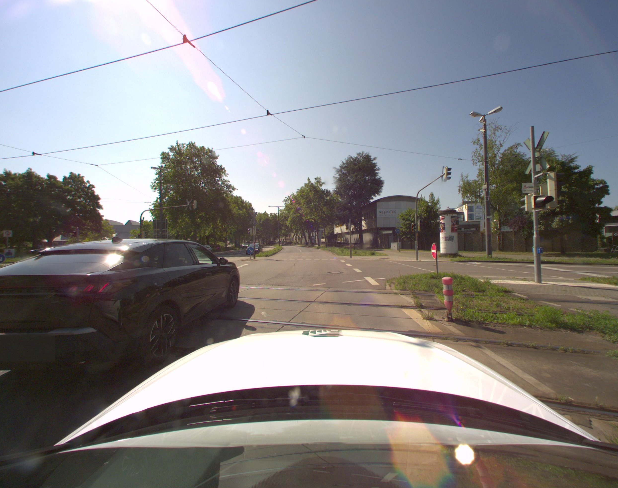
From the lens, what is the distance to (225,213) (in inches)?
1697

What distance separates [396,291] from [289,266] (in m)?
7.82

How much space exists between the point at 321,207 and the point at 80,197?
3822cm

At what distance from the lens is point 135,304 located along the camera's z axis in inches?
110

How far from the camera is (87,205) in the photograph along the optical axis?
143ft

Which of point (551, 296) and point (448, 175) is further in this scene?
point (448, 175)

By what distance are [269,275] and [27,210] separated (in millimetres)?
45527

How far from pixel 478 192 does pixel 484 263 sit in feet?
43.9

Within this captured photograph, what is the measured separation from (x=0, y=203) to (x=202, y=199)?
83.5 ft

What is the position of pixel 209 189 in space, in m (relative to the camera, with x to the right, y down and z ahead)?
(-16.91, -9.20, 41.97)

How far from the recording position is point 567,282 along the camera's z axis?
24.8ft

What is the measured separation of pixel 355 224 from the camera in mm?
42848

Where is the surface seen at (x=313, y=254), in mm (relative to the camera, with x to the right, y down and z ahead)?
(518, 1134, 25556)

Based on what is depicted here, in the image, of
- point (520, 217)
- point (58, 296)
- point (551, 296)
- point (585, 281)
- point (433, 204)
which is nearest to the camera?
point (58, 296)

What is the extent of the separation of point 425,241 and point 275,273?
27.6 m

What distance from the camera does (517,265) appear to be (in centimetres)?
1336

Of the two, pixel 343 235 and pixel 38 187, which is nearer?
pixel 38 187

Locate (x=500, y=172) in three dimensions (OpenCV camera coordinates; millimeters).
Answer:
(19574, -7215, 23780)

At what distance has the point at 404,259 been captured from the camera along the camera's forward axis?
58.4 ft

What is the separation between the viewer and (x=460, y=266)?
42.2 ft

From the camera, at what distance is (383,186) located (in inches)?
1689

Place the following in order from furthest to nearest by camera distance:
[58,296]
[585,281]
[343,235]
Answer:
1. [343,235]
2. [585,281]
3. [58,296]
